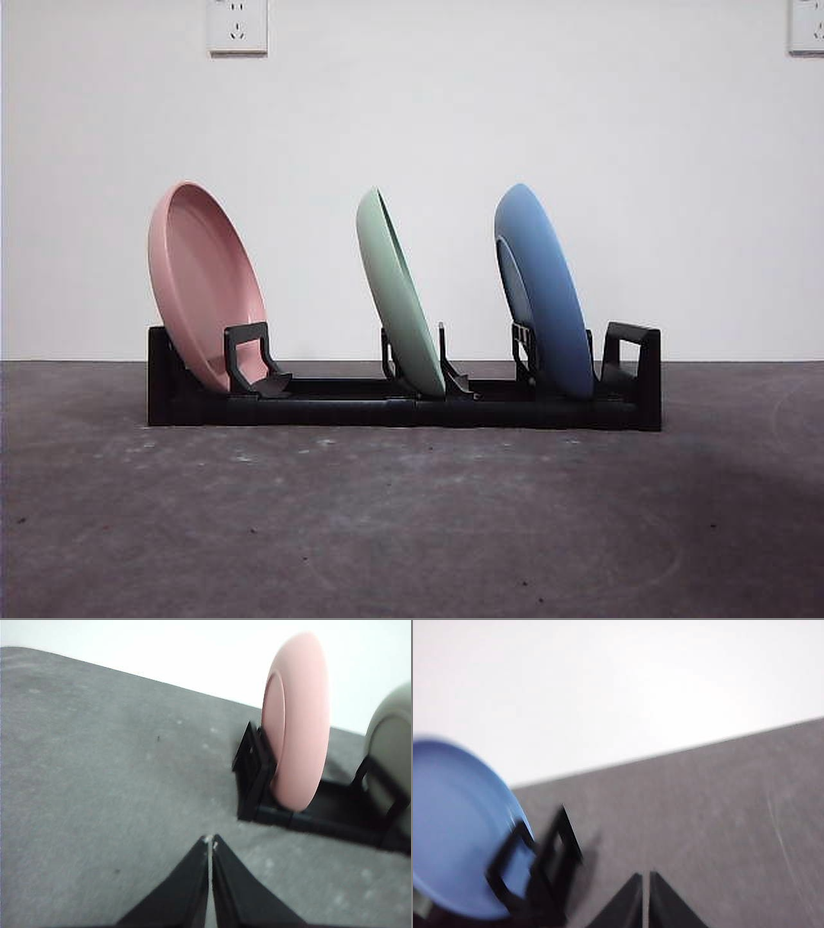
How far forward of the tool tip is the blue plate at (447, 826), along the tool axis?
A) 14.5 cm
B) 22.9 cm
C) 36.2 cm
D) 57.1 cm
Answer: B) 22.9 cm
right shift needed to reach the blue plate at (447, 826)?
A) No
B) Yes
Answer: A) No
